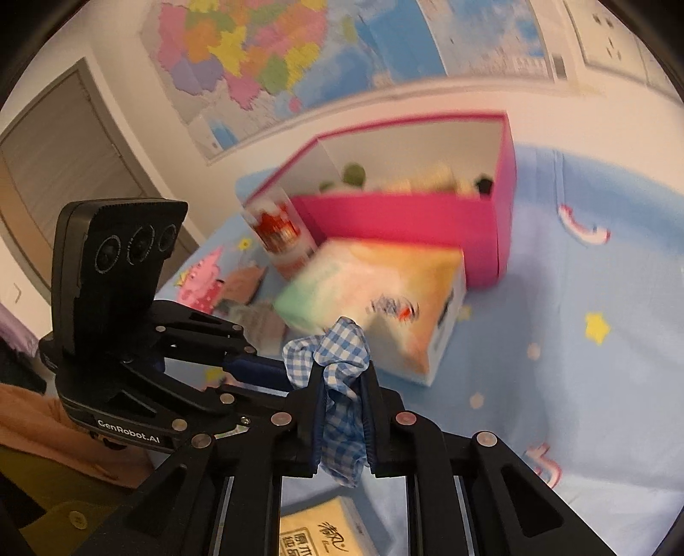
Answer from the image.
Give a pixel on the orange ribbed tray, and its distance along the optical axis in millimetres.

The camera can't see the orange ribbed tray from here.

I want the one farther from the camera, point column 332, row 139 or point column 548, row 384.

Point column 332, row 139

From the camera's point of view, is point column 466, row 217 more than 200 mm away?

No

What distance is the scrunchie from the camera at (millimetres)?

109 mm

